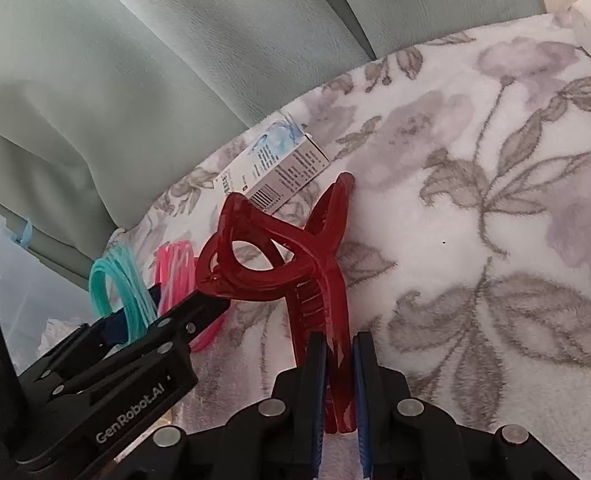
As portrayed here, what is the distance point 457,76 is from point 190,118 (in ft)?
0.571

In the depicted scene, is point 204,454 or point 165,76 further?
point 165,76

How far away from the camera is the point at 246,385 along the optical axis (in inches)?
6.16

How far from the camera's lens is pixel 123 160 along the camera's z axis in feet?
0.807

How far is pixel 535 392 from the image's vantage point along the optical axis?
0.262ft

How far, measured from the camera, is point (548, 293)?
0.303ft

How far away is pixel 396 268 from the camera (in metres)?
0.141

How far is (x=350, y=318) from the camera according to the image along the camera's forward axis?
0.471 ft

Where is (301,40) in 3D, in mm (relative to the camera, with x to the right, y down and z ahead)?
(0, -109, 163)

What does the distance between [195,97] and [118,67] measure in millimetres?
58

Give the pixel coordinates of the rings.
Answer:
[119, 288]

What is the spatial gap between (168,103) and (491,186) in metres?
0.201

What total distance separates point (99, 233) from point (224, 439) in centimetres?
38.7

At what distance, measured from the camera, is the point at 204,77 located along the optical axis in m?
0.190

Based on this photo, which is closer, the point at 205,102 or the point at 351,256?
the point at 351,256

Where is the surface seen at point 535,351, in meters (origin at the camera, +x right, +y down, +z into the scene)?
(0.078, 0.037, 0.087)

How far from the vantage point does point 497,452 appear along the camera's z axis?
55mm

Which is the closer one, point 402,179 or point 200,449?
point 200,449
